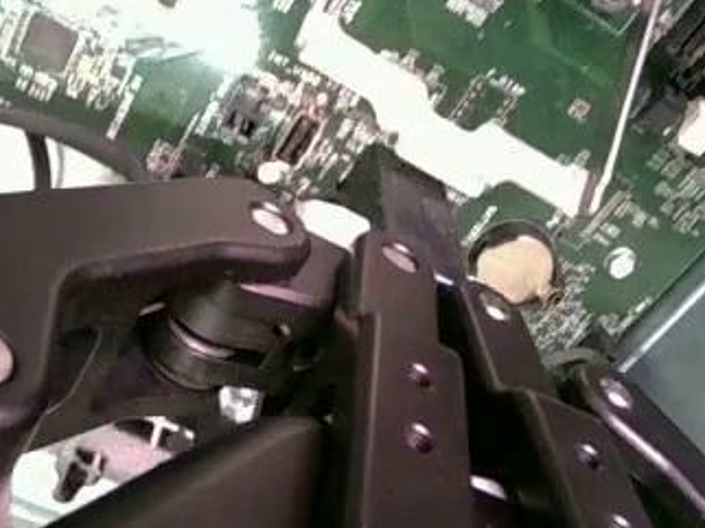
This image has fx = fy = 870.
Between the surface at [274, 314] and the surface at [206, 147], the one lying at greater depth is the surface at [206, 147].
The surface at [552, 485] lies at roughly 92 millimeters from the camera.
Judging by eye, the surface at [322, 117] is 204 millimeters from the camera.
The depth at the surface at [697, 345] is 217 millimeters.
Relative to the camera, the surface at [268, 426] sits at a depth of 90 millimeters.
The surface at [88, 191] is at a depth of 103 millimeters.
In the real scene, the surface at [697, 345] and the surface at [268, 426] are separated by 158 millimeters, point to point.
